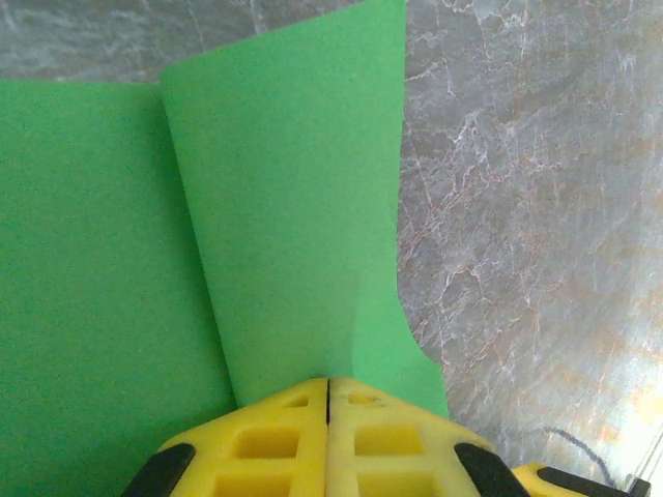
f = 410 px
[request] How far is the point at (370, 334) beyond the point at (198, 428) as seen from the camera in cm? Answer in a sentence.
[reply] I'd say 3.2 centimetres.
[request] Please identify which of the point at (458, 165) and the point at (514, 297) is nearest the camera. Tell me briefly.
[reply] Closer: the point at (458, 165)
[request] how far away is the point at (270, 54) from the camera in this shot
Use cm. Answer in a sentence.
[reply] The point at (270, 54) sits about 7.1 centimetres away.
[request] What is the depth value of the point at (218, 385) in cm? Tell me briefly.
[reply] Estimated at 7.7 centimetres.
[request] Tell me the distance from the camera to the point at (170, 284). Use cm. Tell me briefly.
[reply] About 6.8 centimetres.
